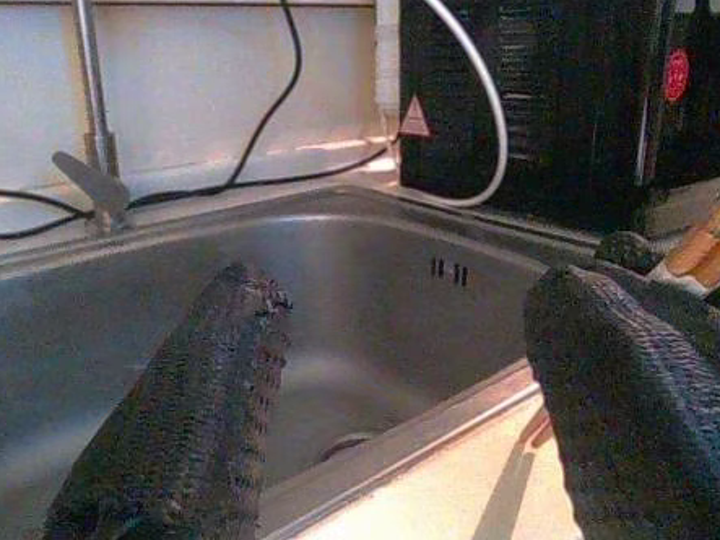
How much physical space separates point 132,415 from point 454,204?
0.600 metres

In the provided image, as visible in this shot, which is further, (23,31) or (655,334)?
(23,31)

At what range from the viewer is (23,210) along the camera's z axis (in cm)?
56.5

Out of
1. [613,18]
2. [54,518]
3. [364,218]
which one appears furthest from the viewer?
[364,218]

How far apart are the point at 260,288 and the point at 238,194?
0.614 metres

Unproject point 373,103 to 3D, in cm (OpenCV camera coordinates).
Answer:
(1.6, -21.0, 81.7)

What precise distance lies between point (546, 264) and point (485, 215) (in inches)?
4.96

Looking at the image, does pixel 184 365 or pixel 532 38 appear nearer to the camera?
pixel 184 365

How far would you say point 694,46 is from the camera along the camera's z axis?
520 millimetres

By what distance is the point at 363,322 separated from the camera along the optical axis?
65.2cm

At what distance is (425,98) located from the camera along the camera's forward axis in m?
0.653

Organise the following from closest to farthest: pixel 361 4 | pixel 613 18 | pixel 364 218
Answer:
pixel 613 18 < pixel 364 218 < pixel 361 4

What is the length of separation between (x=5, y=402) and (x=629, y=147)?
529 millimetres

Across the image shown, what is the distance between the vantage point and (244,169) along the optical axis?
71.5 centimetres

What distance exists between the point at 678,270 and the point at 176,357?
137mm

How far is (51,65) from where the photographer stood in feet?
1.833

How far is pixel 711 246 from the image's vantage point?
160mm

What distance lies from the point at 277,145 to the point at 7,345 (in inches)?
14.19

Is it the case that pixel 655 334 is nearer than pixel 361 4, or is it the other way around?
pixel 655 334

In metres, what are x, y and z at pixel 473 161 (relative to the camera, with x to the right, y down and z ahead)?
(0.109, -0.104, 0.628)

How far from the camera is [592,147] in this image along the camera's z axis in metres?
0.532

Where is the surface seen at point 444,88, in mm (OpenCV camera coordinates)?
(82, -176, 631)

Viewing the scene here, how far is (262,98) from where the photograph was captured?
28.05 inches
